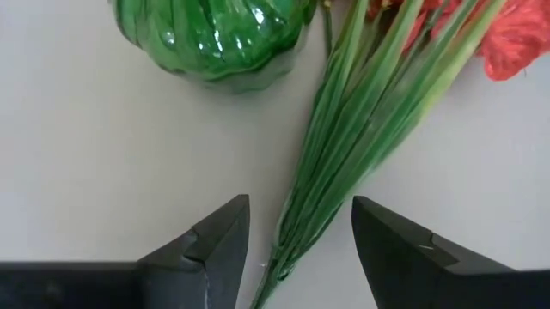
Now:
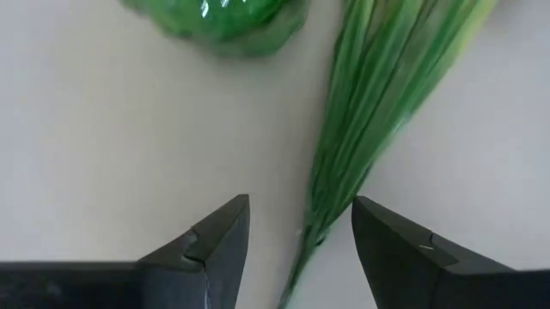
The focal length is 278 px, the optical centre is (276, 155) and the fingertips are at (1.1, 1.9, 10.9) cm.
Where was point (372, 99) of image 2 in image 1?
[343, 149]
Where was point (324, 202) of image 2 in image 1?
[292, 238]
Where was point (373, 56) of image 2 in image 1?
[348, 110]
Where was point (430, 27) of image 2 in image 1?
[398, 92]
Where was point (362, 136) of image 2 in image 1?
[331, 181]
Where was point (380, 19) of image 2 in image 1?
[356, 81]
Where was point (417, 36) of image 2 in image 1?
[386, 100]
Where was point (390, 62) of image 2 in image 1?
[362, 119]
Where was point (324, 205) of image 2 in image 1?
[292, 241]
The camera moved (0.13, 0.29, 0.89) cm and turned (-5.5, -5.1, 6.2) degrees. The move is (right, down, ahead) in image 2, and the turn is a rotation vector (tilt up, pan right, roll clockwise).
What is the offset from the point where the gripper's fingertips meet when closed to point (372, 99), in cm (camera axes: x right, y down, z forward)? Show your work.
Same point in image 1: (343, 149)
Lens distortion: small, but the point shifts too little to triangulate reliably
Depth ≈ 10.1 cm
Right of the camera = (x − centre x) × depth / focal length = (372 − 276) × 10.1 / 278 = 3.5 cm
Down from the camera = (y − centre y) × depth / focal length = (99 − 155) × 10.1 / 278 = -2.0 cm
Offset = (right, down, depth) − fingertips = (3.5, -2.0, 10.1) − (1.1, 1.9, 10.9) = (2.4, -3.9, -0.8) cm
If I closed now, would that point be between the fingertips? no
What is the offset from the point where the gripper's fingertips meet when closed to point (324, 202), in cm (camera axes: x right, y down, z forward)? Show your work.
Same point in image 1: (292, 238)
Lens distortion: small
Without the rotation = (292, 238) rotated by (5.5, 5.1, -6.2) degrees = (324, 207)
Disparity in y = 207 − 202 = 5 px, too small to triangulate
Depth ≈ 11.5 cm
Right of the camera = (x − centre x) × depth / focal length = (324 − 276) × 11.5 / 278 = 2.0 cm
Down from the camera = (y − centre y) × depth / focal length = (202 − 155) × 11.5 / 278 = 1.9 cm
Offset = (right, down, depth) − fingertips = (2.0, 1.9, 11.5) − (1.1, 1.9, 10.9) = (0.9, 0.0, 0.6) cm
If I closed now, would that point be between the fingertips? maybe
